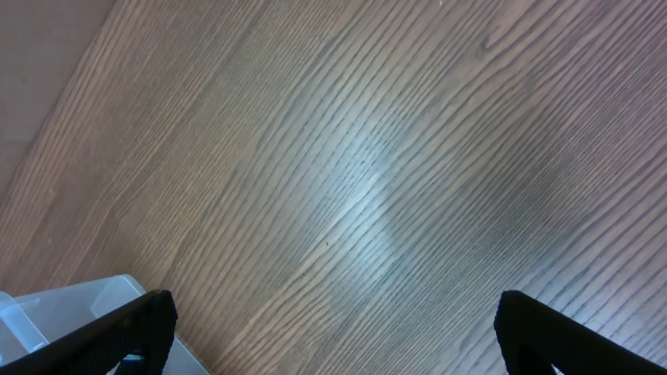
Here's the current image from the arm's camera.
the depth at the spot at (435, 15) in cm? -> 31.3 cm
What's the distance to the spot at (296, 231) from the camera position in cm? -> 35.6 cm
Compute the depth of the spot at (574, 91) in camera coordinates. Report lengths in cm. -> 28.6 cm
